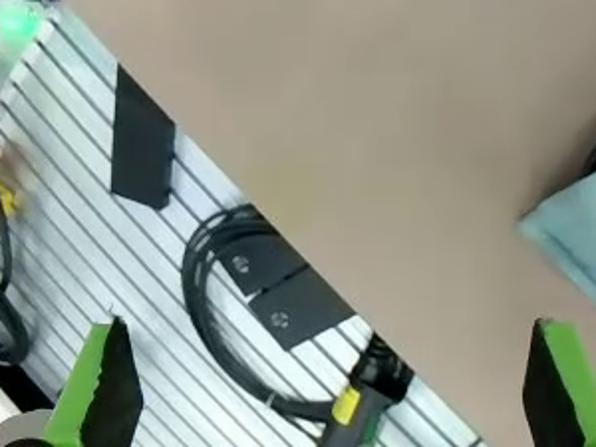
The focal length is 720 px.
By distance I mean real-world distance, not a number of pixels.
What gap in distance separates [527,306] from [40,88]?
20.09 inches

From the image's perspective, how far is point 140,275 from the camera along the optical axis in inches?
28.46

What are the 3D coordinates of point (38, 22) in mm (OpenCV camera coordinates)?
(-252, -189, 647)

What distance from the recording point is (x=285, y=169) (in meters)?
0.450

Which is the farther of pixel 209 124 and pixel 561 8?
pixel 209 124

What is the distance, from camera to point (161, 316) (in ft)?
2.407

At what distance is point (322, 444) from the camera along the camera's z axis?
26.10 inches

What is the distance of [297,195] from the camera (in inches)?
17.87

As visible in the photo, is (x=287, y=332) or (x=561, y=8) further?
(x=287, y=332)

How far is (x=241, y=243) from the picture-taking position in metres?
0.647

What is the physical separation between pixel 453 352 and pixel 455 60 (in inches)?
7.36

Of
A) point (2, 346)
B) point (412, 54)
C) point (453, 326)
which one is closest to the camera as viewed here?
point (412, 54)

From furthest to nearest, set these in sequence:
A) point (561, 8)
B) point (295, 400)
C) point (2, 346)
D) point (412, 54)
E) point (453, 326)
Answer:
point (2, 346) > point (295, 400) > point (453, 326) > point (412, 54) > point (561, 8)

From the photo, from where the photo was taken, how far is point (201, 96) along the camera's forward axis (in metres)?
0.454

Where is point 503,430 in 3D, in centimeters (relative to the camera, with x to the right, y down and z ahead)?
(13.7, 14.1, 46.1)

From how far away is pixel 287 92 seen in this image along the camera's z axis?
43.0 cm

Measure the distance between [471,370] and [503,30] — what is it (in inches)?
8.52

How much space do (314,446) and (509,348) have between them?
13.58 inches

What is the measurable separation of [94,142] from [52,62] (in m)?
0.089

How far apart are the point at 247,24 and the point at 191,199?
26.9 cm

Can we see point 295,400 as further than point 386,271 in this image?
Yes

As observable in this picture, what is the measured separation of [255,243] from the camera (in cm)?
64.0

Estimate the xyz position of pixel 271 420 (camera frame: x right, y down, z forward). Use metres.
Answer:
(-0.028, 0.204, 0.732)
